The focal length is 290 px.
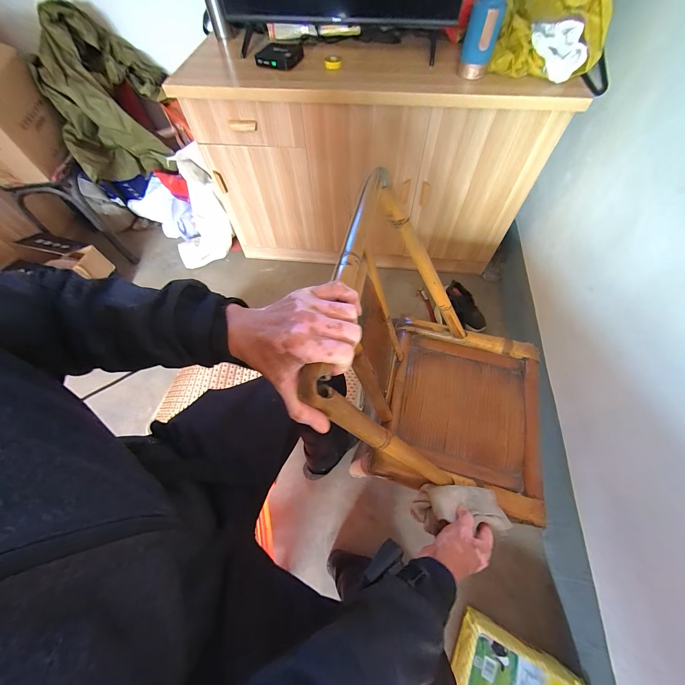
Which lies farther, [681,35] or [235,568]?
[681,35]

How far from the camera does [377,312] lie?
19.78 inches

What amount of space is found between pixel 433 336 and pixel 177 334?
609mm

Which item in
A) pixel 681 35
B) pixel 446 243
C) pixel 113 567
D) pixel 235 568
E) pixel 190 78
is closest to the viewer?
pixel 113 567

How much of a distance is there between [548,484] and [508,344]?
518 millimetres

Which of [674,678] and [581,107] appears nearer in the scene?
[674,678]

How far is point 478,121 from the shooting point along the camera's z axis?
33.73 inches

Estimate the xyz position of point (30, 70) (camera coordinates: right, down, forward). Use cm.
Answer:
(-118.5, -103.2, 110.4)

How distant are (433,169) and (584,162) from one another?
0.446 m

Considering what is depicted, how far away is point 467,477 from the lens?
59.9cm

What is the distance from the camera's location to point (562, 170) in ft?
3.225

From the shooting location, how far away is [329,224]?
129.9 cm

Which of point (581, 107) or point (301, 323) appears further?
point (581, 107)

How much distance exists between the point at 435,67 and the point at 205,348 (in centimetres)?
109.2

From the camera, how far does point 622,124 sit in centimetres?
77.7

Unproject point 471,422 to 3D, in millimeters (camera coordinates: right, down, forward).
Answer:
(295, 182, 662)

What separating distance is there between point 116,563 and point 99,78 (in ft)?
6.151

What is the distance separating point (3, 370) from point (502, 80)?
1.182 meters

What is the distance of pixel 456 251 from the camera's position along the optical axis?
1.305m

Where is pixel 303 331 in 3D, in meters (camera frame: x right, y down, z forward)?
(-0.037, -0.011, 0.280)

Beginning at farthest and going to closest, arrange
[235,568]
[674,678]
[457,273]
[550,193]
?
[457,273]
[550,193]
[674,678]
[235,568]

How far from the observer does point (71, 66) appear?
1.110 metres

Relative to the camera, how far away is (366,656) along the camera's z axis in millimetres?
284
